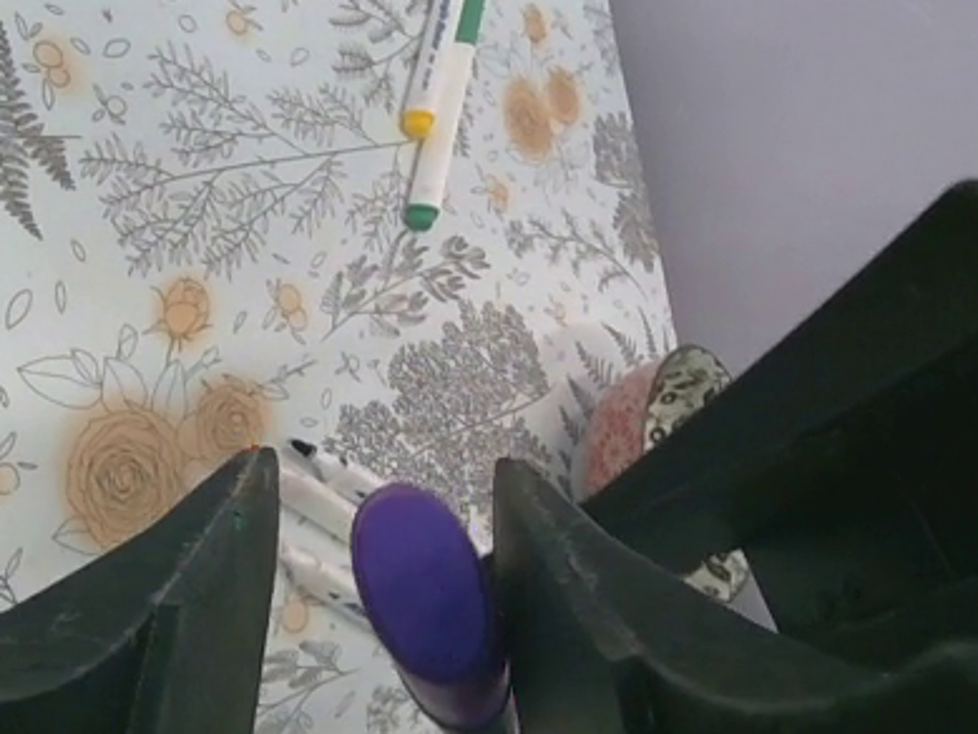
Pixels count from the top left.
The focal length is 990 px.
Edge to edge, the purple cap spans 1.5 cm.
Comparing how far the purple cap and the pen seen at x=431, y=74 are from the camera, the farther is the pen.
